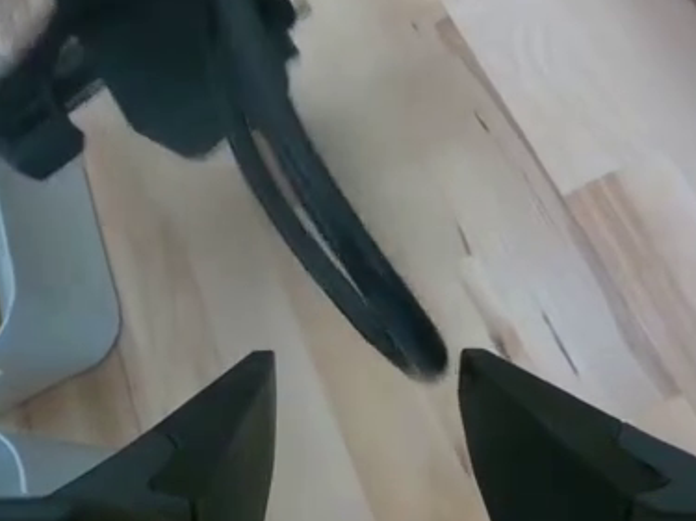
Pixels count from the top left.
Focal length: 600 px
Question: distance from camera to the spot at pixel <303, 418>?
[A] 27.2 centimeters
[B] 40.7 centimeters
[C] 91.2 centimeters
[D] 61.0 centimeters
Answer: A

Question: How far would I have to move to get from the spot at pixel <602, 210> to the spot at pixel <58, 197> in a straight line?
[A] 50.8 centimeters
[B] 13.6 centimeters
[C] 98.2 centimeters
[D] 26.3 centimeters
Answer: D

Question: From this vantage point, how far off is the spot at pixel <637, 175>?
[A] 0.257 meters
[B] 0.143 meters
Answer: A

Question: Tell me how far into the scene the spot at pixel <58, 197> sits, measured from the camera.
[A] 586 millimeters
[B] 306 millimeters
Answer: B

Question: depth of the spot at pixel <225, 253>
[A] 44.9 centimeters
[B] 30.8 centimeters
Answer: B

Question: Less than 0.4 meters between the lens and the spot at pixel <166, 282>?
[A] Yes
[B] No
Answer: A

